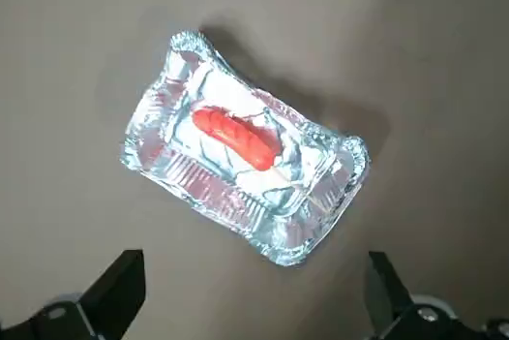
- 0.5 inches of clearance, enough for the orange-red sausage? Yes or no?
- no
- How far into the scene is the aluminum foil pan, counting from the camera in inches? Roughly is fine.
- The aluminum foil pan lies at roughly 16 inches from the camera.
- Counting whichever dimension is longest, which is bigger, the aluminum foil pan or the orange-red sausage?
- When sizing up the aluminum foil pan and the orange-red sausage, the larger one is the aluminum foil pan.
